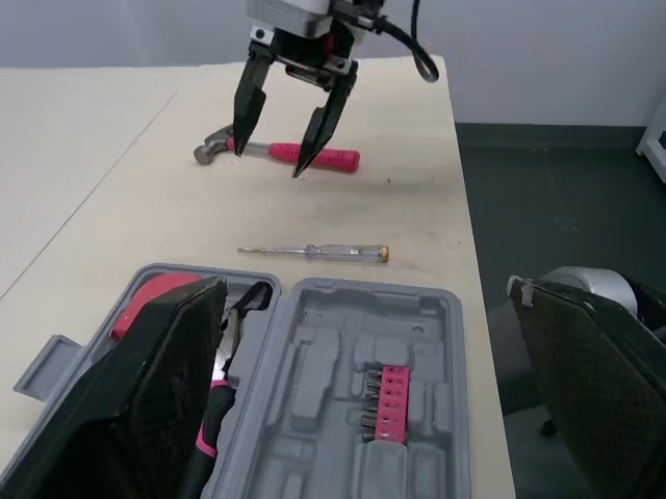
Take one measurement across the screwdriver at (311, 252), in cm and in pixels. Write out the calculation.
True span ≈ 12.6 cm
Endpoints: (239, 252), (388, 254)
Span in the image = √((388 - 239)² + (254 - 252)²) = 149 px
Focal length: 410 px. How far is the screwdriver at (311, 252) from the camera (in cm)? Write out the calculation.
Distance from the camera = focal length · true span / span in the image = 410 · 12.6 / 149 = 34.7 cm
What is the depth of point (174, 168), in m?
0.45
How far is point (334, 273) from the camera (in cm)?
32.7
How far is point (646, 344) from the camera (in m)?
0.06
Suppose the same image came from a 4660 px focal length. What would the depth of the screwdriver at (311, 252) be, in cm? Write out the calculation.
Distance from the camera = focal length · true span / span in the image = 4660 · 12.6 / 149 = 394.1 cm
